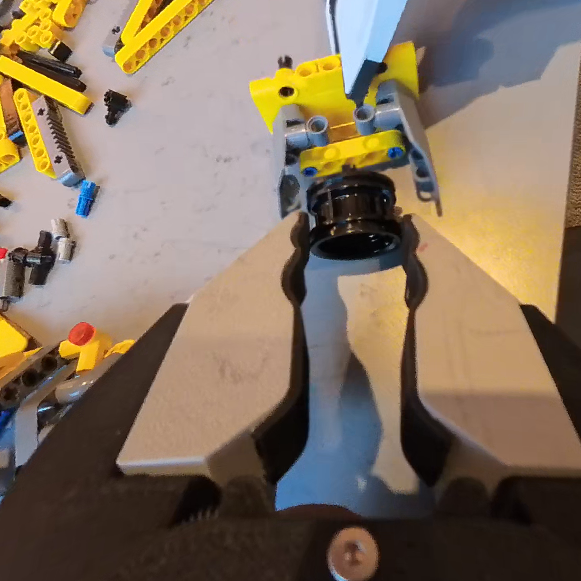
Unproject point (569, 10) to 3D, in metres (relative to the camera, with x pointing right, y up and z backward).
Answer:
(0.105, 0.105, -0.137)

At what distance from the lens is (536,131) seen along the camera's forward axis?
0.135 m

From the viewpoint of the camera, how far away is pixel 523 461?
61mm

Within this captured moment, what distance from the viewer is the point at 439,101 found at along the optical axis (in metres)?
0.151

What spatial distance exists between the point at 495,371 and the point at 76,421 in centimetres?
7.2

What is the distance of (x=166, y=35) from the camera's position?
0.210 meters

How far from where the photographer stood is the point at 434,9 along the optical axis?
0.522ft

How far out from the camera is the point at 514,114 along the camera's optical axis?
139mm

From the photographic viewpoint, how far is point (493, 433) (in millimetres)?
65

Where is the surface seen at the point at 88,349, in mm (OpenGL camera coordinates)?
(-66, -19, -159)

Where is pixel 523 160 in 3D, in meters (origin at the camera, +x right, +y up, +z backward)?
(0.083, 0.046, -0.135)

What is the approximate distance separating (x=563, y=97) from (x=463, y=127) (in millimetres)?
36

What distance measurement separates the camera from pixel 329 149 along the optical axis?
14.5 cm

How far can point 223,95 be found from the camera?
0.193m
